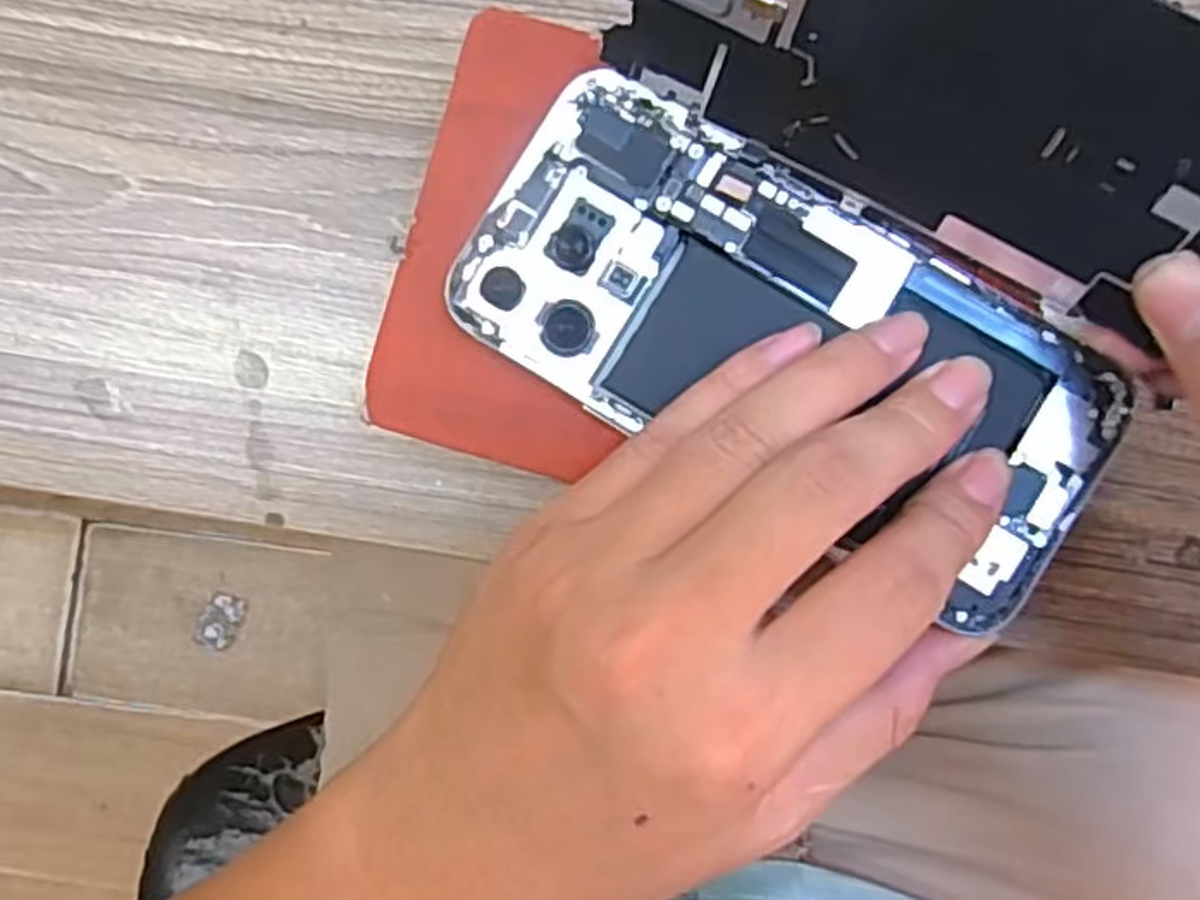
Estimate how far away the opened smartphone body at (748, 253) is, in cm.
24.6
